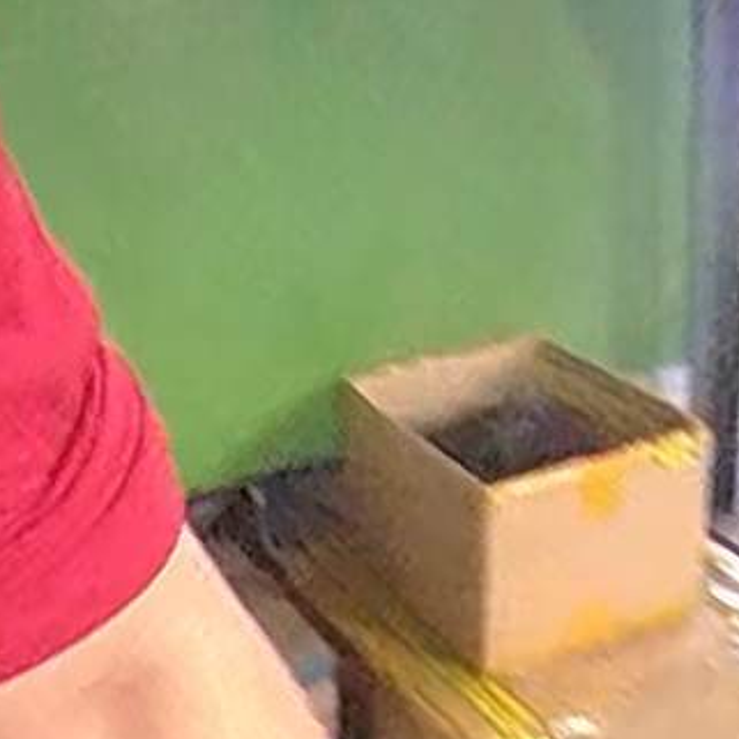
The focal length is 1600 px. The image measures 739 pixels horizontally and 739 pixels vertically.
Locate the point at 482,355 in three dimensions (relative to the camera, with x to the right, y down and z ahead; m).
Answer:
(0.121, -0.015, 1.729)

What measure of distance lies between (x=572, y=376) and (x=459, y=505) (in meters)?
0.215

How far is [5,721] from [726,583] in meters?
1.428

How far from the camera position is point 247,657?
0.386 m

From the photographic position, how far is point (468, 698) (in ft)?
5.026

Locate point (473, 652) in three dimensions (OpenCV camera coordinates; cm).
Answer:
(10.2, 27.9, 158.8)

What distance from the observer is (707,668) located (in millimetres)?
1552

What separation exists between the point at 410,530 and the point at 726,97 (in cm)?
53.5

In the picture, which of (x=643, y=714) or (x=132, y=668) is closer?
(x=132, y=668)

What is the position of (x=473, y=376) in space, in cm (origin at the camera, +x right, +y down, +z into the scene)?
(11.2, 0.7, 173.8)

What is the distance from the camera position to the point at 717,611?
5.328ft

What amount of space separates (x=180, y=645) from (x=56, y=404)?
0.306 feet

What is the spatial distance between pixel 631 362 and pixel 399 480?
0.295 m

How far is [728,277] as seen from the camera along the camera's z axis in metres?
1.720

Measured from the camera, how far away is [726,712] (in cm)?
154.2

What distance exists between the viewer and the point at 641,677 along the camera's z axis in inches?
59.85

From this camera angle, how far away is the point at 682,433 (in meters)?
1.549

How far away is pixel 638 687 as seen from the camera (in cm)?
152.4

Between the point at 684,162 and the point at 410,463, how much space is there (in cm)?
41.5
